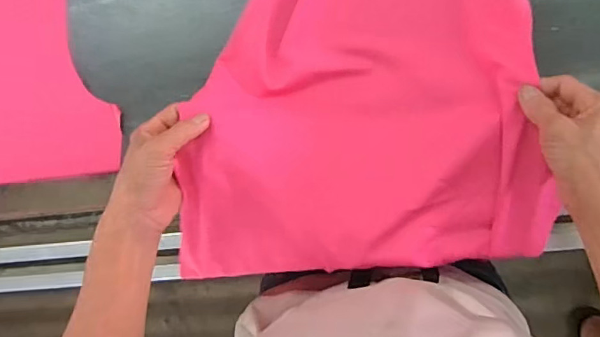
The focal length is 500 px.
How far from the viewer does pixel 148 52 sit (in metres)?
0.565

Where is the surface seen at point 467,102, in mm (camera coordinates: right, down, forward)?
(166, -66, 491)

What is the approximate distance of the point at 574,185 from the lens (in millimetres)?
402

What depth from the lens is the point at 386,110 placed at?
51.5 cm

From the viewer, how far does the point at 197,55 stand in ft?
1.815

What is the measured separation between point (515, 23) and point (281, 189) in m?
0.275

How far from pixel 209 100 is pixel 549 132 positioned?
12.24 inches

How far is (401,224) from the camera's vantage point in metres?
0.504

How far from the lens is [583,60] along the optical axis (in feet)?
1.642

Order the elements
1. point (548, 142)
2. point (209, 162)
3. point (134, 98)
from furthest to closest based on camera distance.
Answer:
point (134, 98), point (209, 162), point (548, 142)

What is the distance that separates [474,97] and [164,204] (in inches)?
12.37

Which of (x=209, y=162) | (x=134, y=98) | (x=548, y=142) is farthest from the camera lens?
(x=134, y=98)

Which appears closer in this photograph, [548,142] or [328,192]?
[548,142]

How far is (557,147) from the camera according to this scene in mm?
409

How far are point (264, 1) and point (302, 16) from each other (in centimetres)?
4.4

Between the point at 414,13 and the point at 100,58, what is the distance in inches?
13.92

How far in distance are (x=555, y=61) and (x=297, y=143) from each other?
27.7cm

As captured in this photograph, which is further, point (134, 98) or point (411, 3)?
point (134, 98)

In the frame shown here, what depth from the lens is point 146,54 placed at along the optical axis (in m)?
0.566

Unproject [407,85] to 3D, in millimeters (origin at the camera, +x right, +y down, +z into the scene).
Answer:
(111, -86, 513)

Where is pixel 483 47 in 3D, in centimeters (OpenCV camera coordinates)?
(18.0, -11.9, 48.3)

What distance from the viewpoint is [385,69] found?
51.7cm
